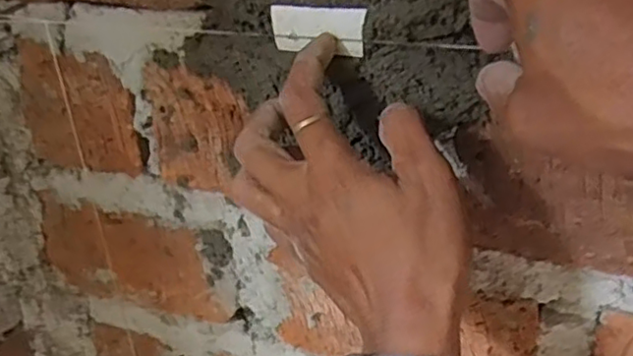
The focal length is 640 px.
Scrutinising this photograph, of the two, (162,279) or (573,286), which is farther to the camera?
(162,279)

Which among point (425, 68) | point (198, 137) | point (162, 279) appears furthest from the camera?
point (162, 279)

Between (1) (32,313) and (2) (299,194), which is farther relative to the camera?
(1) (32,313)

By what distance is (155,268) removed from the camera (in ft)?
1.801

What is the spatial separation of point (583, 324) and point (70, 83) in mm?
403

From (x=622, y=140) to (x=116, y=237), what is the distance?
1.479 ft

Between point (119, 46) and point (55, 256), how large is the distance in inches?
9.34

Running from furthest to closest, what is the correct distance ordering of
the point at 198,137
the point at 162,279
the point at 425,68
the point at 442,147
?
the point at 162,279 → the point at 198,137 → the point at 442,147 → the point at 425,68

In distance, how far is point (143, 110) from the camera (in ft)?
1.571

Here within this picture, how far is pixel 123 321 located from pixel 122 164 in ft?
0.553

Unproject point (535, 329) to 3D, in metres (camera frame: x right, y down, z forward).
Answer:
(0.137, 0.095, 0.399)

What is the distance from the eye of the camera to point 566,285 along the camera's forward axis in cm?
38.1

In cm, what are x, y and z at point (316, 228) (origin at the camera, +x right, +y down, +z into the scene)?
(0.0, 2.4, 30.7)

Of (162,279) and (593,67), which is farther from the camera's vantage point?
(162,279)

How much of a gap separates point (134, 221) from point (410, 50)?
29.9cm

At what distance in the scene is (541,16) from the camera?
0.653ft

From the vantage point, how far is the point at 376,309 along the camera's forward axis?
28.8cm

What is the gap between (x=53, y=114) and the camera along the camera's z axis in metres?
0.521

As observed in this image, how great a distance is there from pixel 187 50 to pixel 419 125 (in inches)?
7.58

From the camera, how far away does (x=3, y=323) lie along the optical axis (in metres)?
0.586

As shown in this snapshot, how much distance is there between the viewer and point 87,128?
0.513 metres

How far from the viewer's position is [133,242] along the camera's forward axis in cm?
54.5

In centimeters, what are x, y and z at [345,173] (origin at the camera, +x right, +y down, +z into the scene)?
(1.3, -0.2, 29.6)
